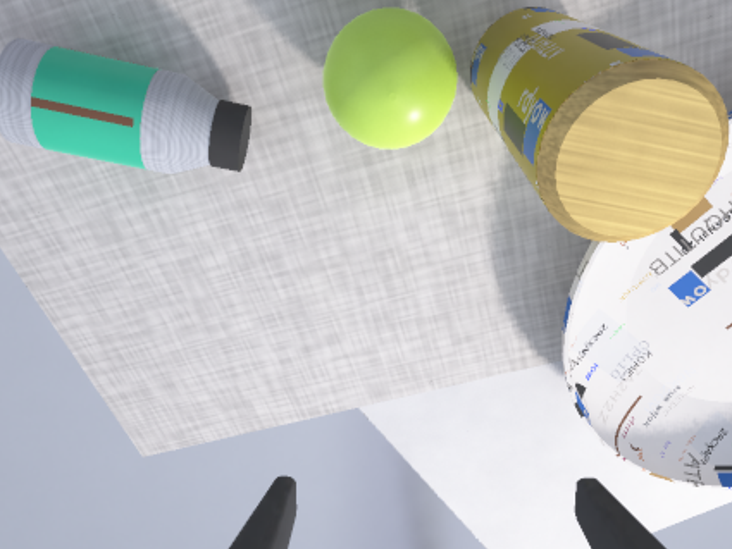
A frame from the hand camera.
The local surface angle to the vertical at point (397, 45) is 51°.
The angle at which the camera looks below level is 60°.
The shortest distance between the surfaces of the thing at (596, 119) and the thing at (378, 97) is 0.010 m.
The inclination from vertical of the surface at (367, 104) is 68°.
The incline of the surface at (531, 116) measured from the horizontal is 90°.
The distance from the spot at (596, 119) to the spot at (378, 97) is 0.097 m.
